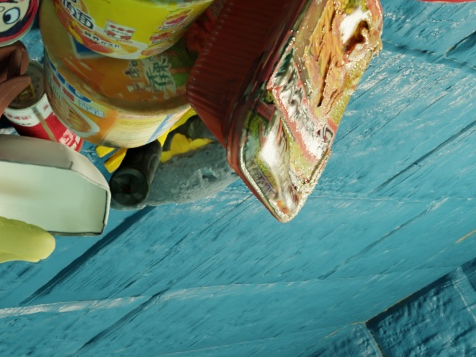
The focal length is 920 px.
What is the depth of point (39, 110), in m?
0.809
